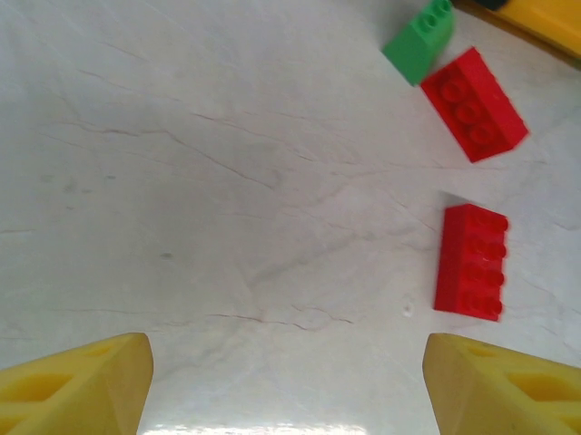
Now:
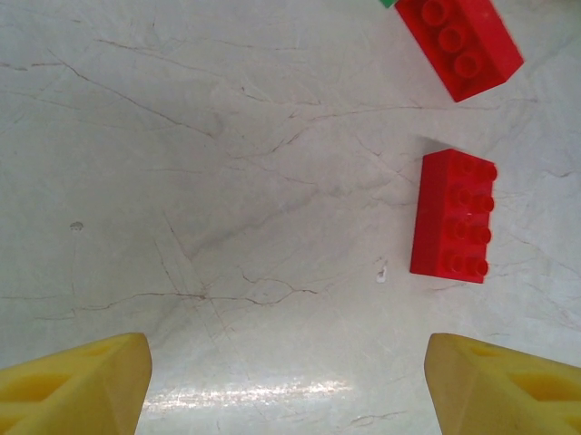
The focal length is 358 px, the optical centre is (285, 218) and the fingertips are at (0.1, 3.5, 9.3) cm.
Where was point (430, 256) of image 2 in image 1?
[451, 295]
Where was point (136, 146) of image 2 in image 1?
[214, 195]
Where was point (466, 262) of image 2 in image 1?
[482, 302]
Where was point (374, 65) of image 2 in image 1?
[402, 132]
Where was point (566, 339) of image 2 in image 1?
out of view
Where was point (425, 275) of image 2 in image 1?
[446, 312]
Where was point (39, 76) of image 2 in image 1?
[147, 141]
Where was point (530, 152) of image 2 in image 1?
[540, 207]
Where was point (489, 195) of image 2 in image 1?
[502, 244]
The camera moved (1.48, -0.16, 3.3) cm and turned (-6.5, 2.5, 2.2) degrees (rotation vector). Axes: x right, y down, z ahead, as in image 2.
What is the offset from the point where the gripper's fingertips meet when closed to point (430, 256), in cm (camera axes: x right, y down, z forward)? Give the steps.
In image 1: (451, 295)
Lens distortion: small, but the point shifts too little to triangulate reliably
Estimated depth ≈ 17.4 cm
Right of the camera = (x - centre x) × depth / focal length = (430 - 285) × 17.4 / 358 = 7.0 cm
Down from the camera = (y - centre y) × depth / focal length = (256 - 218) × 17.4 / 358 = 1.8 cm
From the fingertips = (right, down, depth) - fingertips = (7.0, 1.8, 17.4) - (0.1, 3.5, 9.3) = (6.9, -1.7, 8.1) cm
Between the fingers? no
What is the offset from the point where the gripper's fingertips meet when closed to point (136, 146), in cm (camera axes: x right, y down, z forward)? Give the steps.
In image 1: (214, 195)
Lens distortion: small
With the camera's turn undone = (214, 195) rotated by (6.5, -2.5, -2.2) degrees = (195, 156)
Shift in x = 195 - 136 = 59 px
Pixels from centre = 195 - 285 = -90 px
Depth = (focal length × move right - pixels from centre × move ahead) / shift = (358 × 1.48 - (-90) × 3.3) / 59 = (529.84 - (-297)) / 59 = 826.84 / 59 = 14.0 cm
Right of the camera = (x - centre x) × depth / focal length = (136 - 285) × 14.0 / 358 = -5.8 cm
Down from the camera = (y - centre y) × depth / focal length = (146 - 218) × 14.0 / 358 = -2.8 cm
From the fingertips = (right, down, depth) - fingertips = (-5.8, -2.8, 14.0) - (0.1, 3.5, 9.3) = (-5.9, -6.3, 4.7) cm
Between the fingers? no
